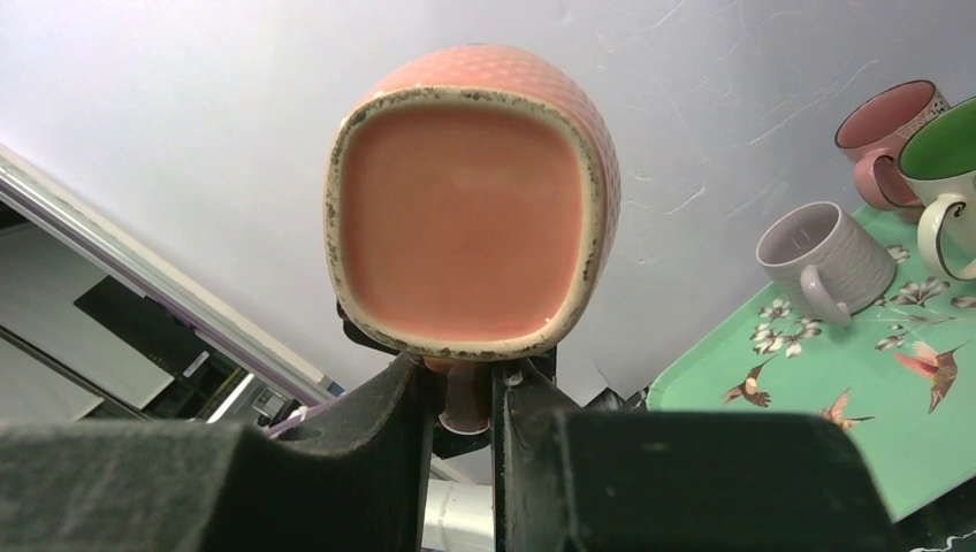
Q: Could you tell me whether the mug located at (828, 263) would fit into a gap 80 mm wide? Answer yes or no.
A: No.
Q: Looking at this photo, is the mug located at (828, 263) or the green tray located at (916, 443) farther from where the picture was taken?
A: The mug.
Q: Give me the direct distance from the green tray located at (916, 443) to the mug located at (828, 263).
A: Approximately 0.171 m.
